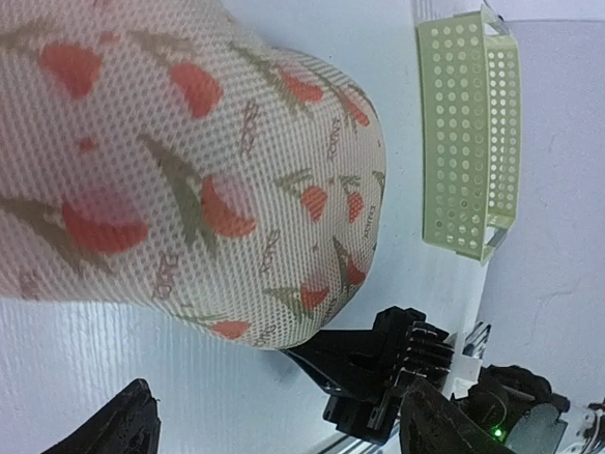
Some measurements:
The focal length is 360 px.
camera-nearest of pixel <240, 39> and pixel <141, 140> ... pixel <141, 140>
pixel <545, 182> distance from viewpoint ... 26.0 in
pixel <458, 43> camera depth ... 12.4 in
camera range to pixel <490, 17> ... 12.0 in
